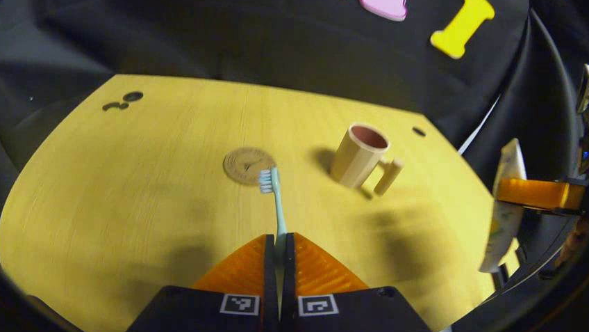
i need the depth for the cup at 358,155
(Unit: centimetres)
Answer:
33.0 cm
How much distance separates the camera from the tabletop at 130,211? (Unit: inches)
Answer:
9.5 in
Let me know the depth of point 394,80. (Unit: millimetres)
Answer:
580 mm
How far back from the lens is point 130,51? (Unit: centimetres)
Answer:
38.1 cm
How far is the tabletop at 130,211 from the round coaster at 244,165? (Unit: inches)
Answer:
7.9 in
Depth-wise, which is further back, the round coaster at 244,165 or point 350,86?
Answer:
Point 350,86
